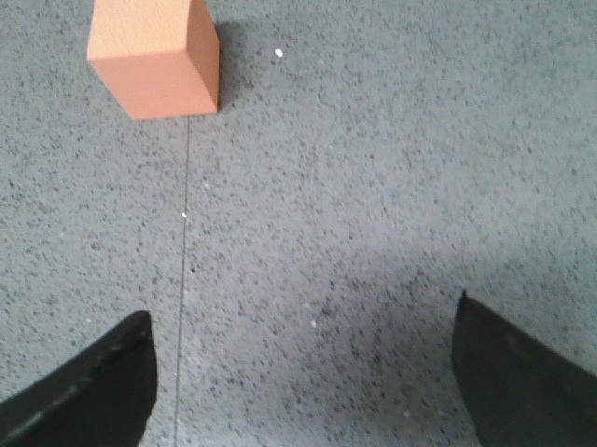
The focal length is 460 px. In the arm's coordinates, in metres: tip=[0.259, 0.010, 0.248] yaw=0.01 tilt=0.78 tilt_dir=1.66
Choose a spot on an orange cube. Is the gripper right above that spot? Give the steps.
Orange cube: at (154, 48)
Spot straight below the gripper: (328, 380)
Gap right in the image ≈ -0.088 m
Gap up in the image ≈ 0.175 m
Image right, in the arm's axes = (cos(yaw), sin(yaw)) = (cos(0.01), sin(0.01)) = (1.000, 0.010)
Image up, in the arm's axes = (-sin(yaw), cos(yaw)) = (-0.010, 1.000)
Move = gap right * image right + gap up * image up = -0.088 * (1.000, 0.010) + 0.175 * (-0.010, 1.000) = (-0.090, 0.174) m
New position = tip + move = (0.259, 0.010) + (-0.090, 0.174) = (0.169, 0.184) m
Distance to move = sqrt((-0.090)^2 + 0.174^2) = 0.196 m
Lined up (within 0.02 m)? 0.196 >= 0.02, so no
